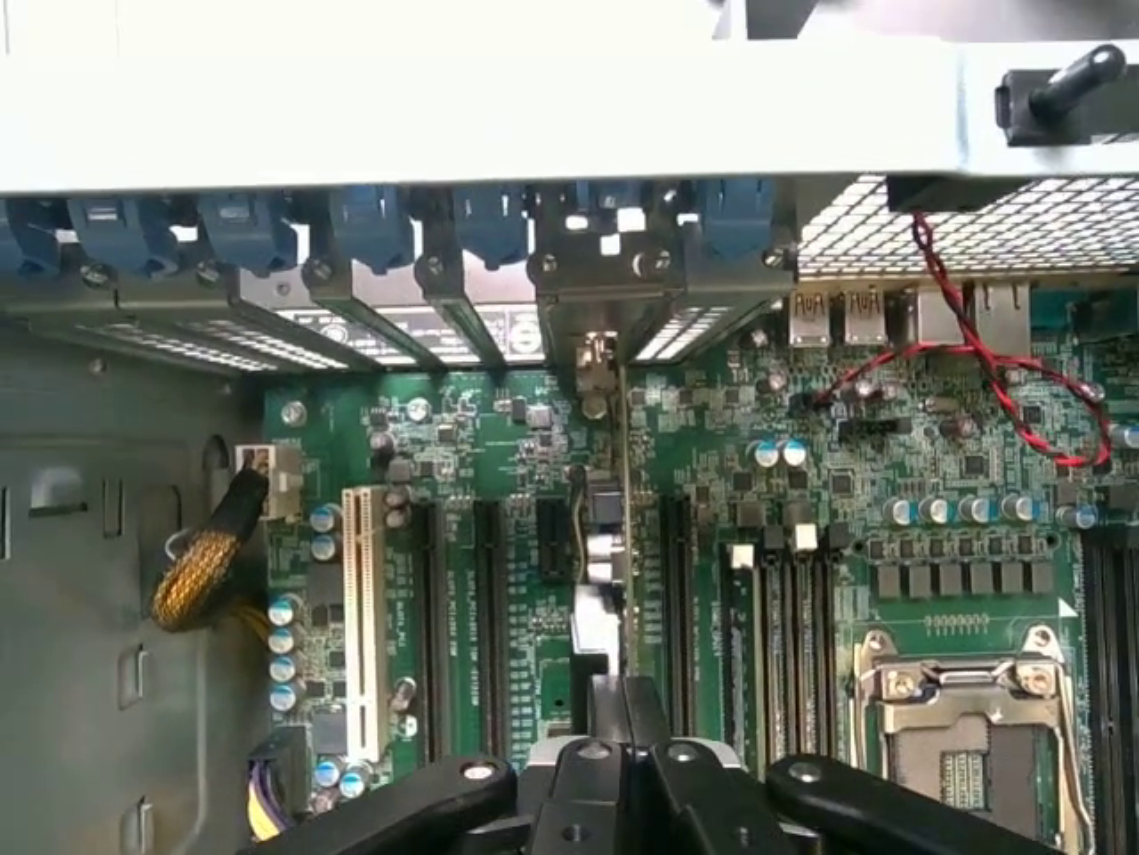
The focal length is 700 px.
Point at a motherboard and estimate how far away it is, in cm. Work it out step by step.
Position in the image: (851, 574)
Opposite edges: (269, 558), (1088, 604)
Size in the image = √((1088 - 269)² + (604 - 558)²) = 820 px
Real size ≈ 27.7 cm
Distance = focal length · real size / size in the image = 700 · 27.7 / 820 = 23.6 cm
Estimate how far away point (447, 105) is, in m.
0.09
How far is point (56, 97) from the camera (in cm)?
8.4
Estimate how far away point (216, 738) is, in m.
0.21
